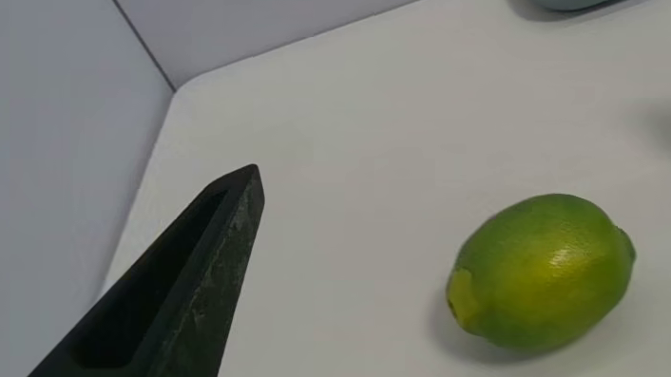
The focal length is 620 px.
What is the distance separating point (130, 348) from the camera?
8.9cm

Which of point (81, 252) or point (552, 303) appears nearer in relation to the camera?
point (552, 303)

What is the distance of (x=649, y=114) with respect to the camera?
364mm

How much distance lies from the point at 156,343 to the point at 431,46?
1.606ft

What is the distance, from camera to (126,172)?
545mm

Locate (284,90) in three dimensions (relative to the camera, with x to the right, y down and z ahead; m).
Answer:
(-0.043, -0.090, 0.579)

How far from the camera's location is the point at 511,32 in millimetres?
502

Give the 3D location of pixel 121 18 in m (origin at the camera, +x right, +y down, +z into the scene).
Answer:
(-0.200, -0.162, 0.625)

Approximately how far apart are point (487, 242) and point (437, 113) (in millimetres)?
212

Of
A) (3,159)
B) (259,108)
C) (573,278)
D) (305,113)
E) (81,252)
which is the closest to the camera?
(573,278)

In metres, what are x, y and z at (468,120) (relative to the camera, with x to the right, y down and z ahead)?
(0.096, -0.049, 0.434)

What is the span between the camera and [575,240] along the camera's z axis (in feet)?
0.796

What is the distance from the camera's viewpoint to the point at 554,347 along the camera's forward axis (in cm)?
27.5

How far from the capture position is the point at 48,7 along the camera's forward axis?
51.6 centimetres

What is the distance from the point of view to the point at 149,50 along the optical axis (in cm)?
66.1

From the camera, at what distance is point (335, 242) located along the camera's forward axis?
15.45 inches

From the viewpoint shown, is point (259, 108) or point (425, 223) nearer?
point (425, 223)

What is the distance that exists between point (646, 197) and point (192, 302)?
0.296 meters

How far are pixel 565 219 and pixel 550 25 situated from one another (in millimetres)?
293

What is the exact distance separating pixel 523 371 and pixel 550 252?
0.066m

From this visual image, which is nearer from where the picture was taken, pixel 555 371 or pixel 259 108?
pixel 555 371

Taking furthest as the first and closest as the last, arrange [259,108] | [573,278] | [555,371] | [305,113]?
[259,108], [305,113], [555,371], [573,278]

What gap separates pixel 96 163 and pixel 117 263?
8.6 centimetres
